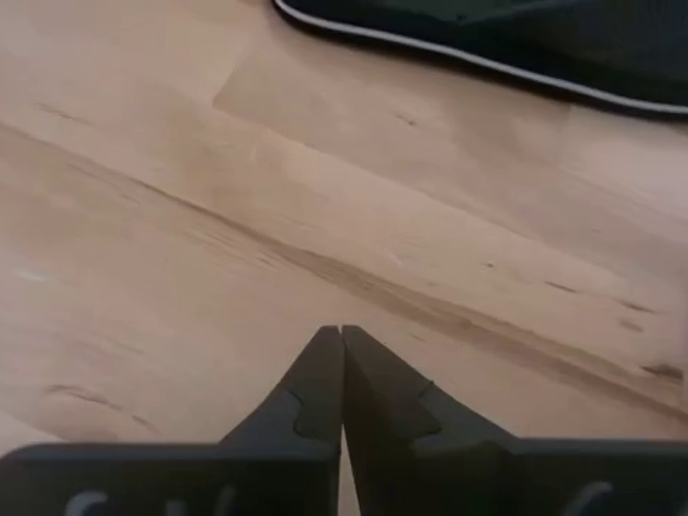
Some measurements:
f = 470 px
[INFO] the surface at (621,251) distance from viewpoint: 20.1 centimetres.
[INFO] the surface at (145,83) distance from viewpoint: 19.2 centimetres.
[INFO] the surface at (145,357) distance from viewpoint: 14.7 centimetres.
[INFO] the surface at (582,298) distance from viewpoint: 18.8 centimetres.
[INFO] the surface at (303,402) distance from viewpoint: 6.7 centimetres.
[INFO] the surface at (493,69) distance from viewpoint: 23.4 centimetres.
